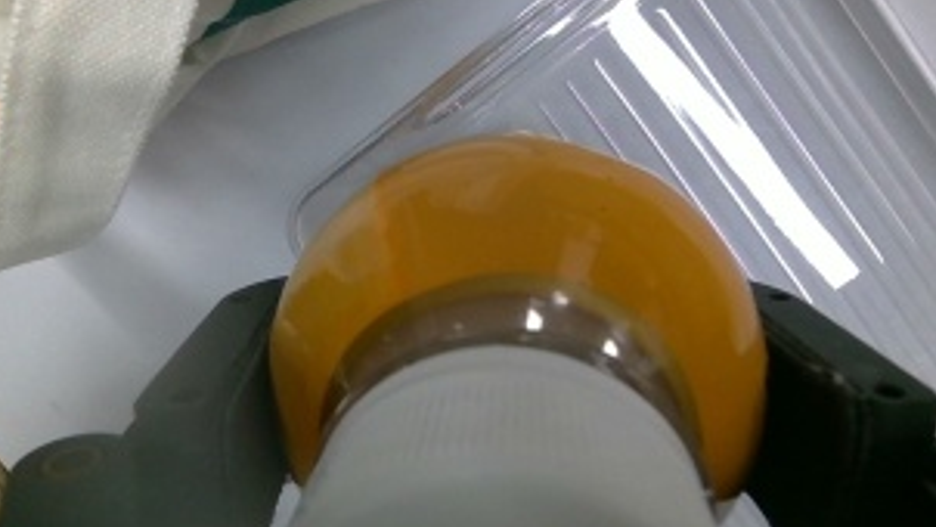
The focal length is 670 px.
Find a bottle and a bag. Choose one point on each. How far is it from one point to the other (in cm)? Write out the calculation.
Bottle: pixel (537, 435), depth ≈ 5.5 cm
Bag: pixel (26, 26), depth ≈ 9.7 cm
Offset in the image plane ≈ 8.4 cm
Depth offset = 9.7 - 5.5 = 4.2 cm
Total distance = sqrt(offset in the image plane^2 + depth offset^2) = sqrt(8.4^2 + 4.2^2) = 9.4 cm
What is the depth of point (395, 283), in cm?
7.5
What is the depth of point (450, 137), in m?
0.213
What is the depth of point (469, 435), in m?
0.055
